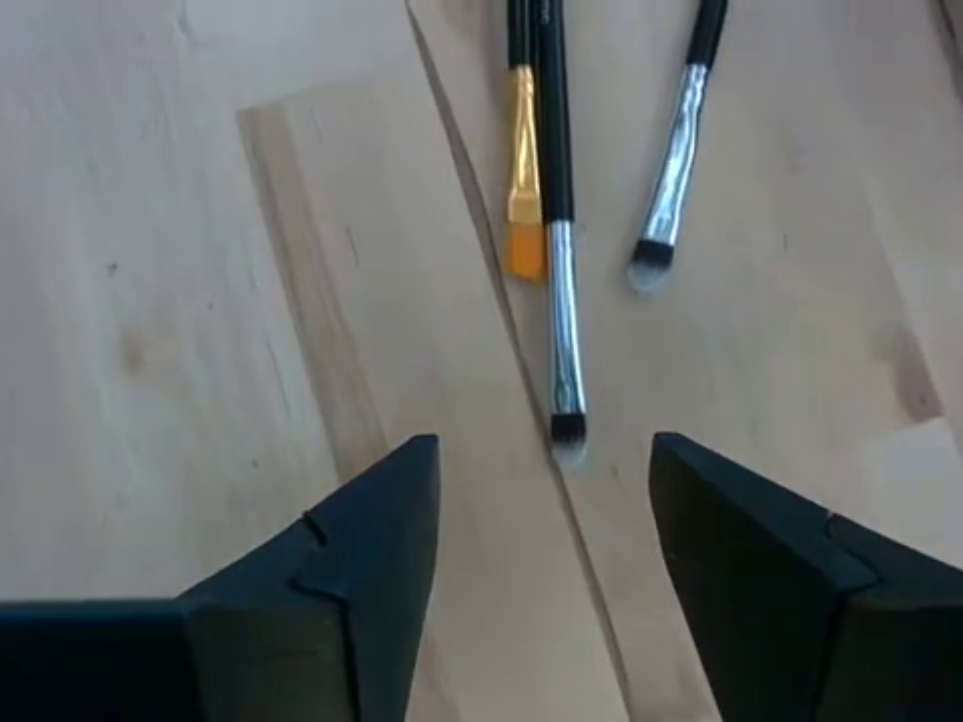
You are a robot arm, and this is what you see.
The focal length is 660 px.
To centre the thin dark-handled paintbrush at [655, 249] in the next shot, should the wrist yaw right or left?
right
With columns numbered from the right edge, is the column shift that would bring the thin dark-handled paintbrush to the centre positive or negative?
positive
